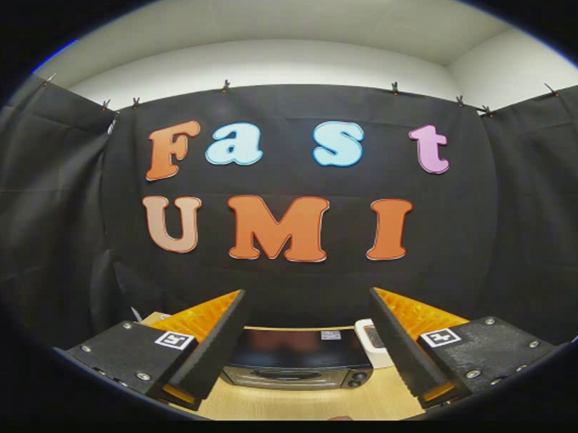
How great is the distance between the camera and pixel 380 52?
1380 millimetres

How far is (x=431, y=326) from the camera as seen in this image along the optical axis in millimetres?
86

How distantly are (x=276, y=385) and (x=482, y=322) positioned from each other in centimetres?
59.8

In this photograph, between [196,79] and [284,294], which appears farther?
[196,79]

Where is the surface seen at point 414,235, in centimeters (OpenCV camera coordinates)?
(51.0, 9.1, 84.8)

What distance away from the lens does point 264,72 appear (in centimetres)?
137.8

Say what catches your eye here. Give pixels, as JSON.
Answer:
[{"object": "toaster oven", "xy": [297, 361]}, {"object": "wooden table", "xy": [310, 404]}]

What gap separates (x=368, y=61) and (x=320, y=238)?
1695mm

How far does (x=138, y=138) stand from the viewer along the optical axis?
3.072 ft

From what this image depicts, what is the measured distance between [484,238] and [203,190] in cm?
131.9

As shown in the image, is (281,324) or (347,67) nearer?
(281,324)

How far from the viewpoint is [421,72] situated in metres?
1.387

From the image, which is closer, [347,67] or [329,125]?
[329,125]

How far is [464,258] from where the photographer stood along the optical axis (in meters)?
0.833

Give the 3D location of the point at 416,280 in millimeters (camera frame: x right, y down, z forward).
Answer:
(541, 317, 853)

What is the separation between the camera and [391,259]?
2.823 feet

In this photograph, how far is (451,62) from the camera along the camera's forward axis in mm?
1315

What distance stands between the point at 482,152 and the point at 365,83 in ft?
3.423
